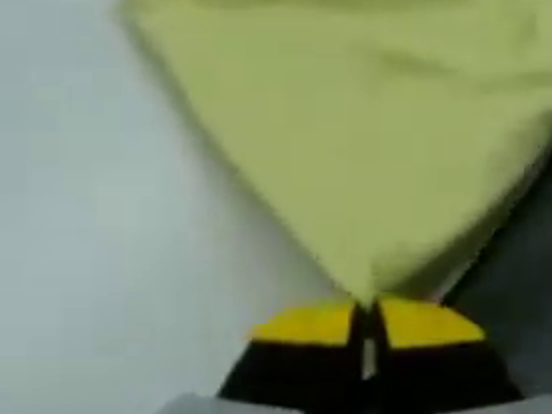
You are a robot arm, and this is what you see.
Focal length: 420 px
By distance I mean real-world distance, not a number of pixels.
What's the as-the-crow-flies distance from pixel (533, 133) to pixel (257, 273)? -> Around 145 millimetres.
Please determine how far apart pixel (413, 241) and pixel (161, 87) are. -> Around 126 millimetres.
So is pixel (449, 347) further from the camera than 40 millimetres, would you say? True or false? -> True.
what is distance of pixel (123, 291) to the camera -> Around 155 millimetres.
Estimate the distance that separates pixel (449, 347) and pixel (123, 291). -> Around 117 millimetres.
Find the depth of pixel (413, 241). -> Around 156 millimetres.
How far off is pixel (131, 263) from whoever took this picture? -> Around 159 millimetres.
Please tell me the depth of pixel (257, 273) as seen from the camera. -> Around 163 millimetres.
